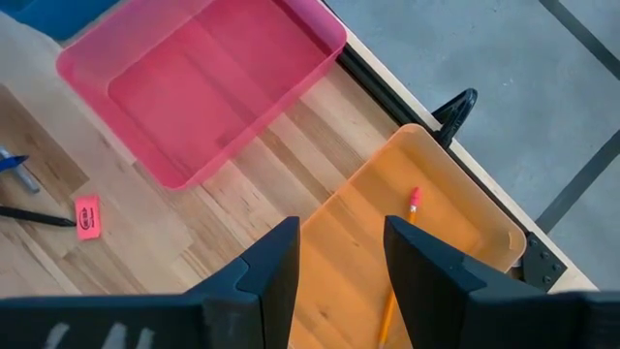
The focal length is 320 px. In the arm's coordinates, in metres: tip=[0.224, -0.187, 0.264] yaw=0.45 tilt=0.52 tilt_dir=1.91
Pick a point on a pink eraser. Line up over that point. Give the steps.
Pink eraser: at (87, 203)
Where the gripper would land: (311, 226)
Offset right in the image ≈ -0.259 m
Offset up in the image ≈ 0.025 m
Image right, in the arm's axes = (cos(yaw), sin(yaw)) = (cos(0.45), sin(0.45)) = (0.900, 0.435)
Image up, in the arm's axes = (-sin(yaw), cos(yaw)) = (-0.435, 0.900)
Move = offset right × image right + offset up × image up = -0.259 × (0.900, 0.435) + 0.025 × (-0.435, 0.900) = (-0.244, -0.090) m
Goal = tip + move = (0.224, -0.187) + (-0.244, -0.090) = (-0.020, -0.277) m
Distance to move = √((-0.244)² + (-0.090)²) = 0.260 m
Lined up already (within 0.02 m)? 0.260 ≥ 0.02, so no
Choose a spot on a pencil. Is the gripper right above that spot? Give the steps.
Pencil: at (414, 200)
Where the gripper would land: (311, 226)
Offset right in the image ≈ 0.125 m
Offset up in the image ≈ 0.031 m
Image right, in the arm's axes = (cos(yaw), sin(yaw)) = (cos(0.45), sin(0.45)) = (0.900, 0.435)
Image up, in the arm's axes = (-sin(yaw), cos(yaw)) = (-0.435, 0.900)
Move = offset right × image right + offset up × image up = 0.125 × (0.900, 0.435) + 0.031 × (-0.435, 0.900) = (0.099, 0.082) m
Goal = tip + move = (0.224, -0.187) + (0.099, 0.082) = (0.323, -0.105) m
Distance to move = √(0.099² + 0.082²) = 0.129 m
Lined up (within 0.02 m)? 0.129 ≥ 0.02, so no
